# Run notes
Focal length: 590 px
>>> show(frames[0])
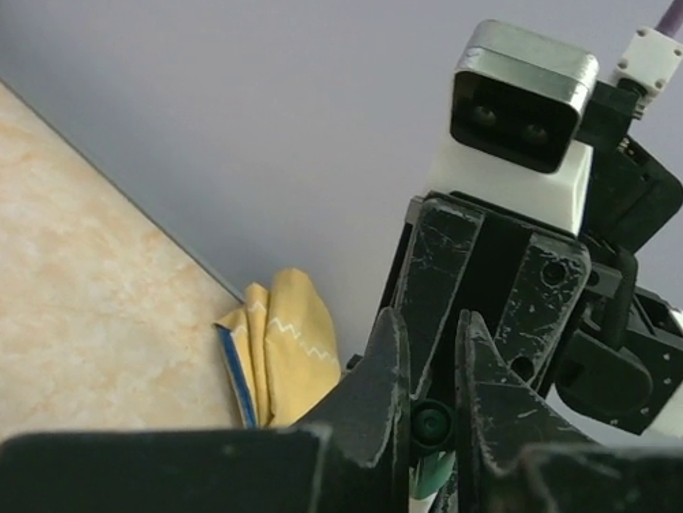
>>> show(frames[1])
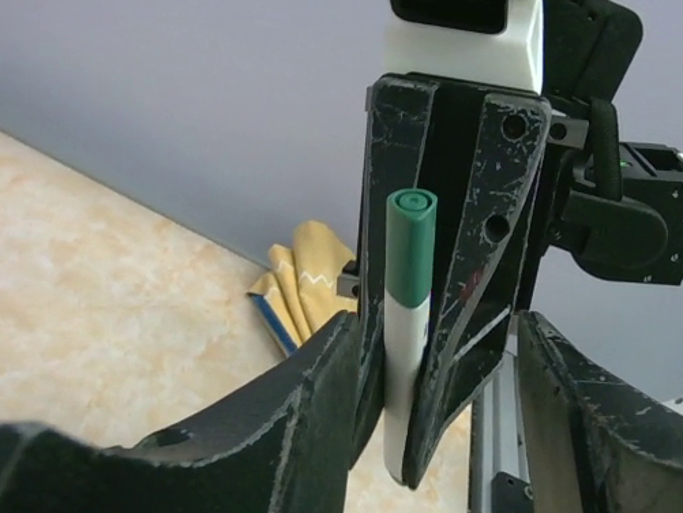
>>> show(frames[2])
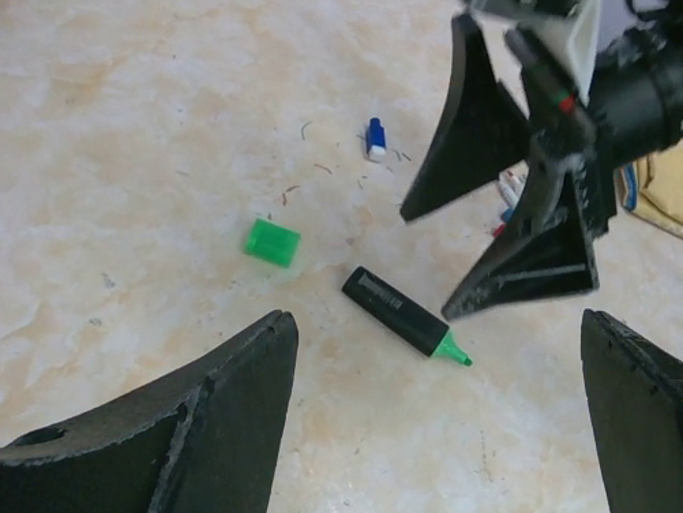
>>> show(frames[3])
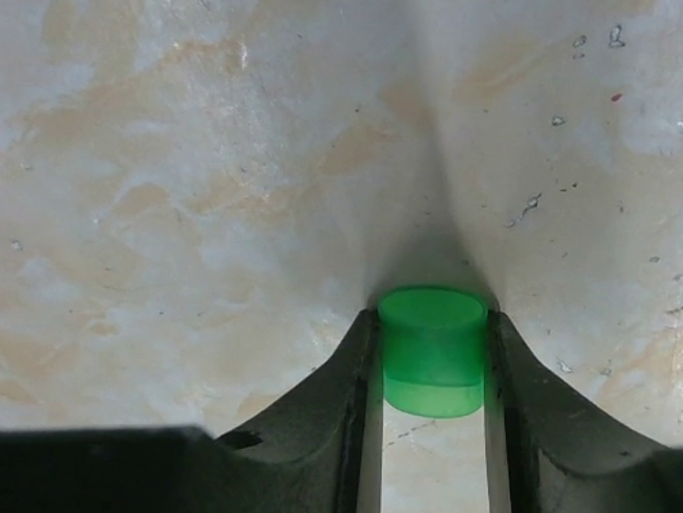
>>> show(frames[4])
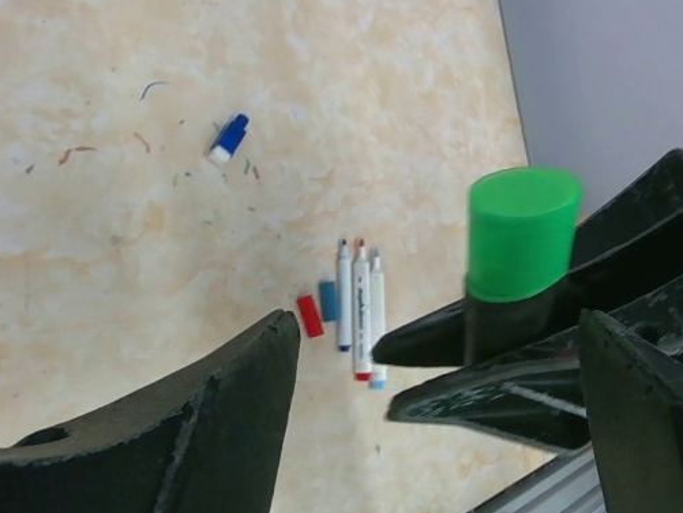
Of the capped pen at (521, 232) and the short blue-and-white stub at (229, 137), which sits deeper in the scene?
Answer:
short blue-and-white stub
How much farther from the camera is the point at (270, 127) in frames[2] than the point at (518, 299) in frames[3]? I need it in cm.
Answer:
31.4
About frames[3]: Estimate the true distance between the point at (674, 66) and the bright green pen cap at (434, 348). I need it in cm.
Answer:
7.7
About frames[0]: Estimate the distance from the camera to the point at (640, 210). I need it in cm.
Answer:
26.0
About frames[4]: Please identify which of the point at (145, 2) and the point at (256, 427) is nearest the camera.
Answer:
point at (256, 427)
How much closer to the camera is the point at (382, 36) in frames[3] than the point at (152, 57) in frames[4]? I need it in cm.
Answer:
29.6
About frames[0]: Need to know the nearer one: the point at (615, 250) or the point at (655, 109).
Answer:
point at (615, 250)
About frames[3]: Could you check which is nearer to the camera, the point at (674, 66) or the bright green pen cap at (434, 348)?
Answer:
point at (674, 66)
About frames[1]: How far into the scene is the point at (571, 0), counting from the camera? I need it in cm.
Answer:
23.8
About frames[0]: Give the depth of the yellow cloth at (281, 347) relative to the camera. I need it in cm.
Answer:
60.2
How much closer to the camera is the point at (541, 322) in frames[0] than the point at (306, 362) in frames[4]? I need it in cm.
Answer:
25.4
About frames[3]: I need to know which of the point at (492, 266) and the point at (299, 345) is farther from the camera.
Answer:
point at (299, 345)
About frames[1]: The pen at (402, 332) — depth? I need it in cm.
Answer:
16.3
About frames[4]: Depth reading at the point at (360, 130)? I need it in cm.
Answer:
50.6
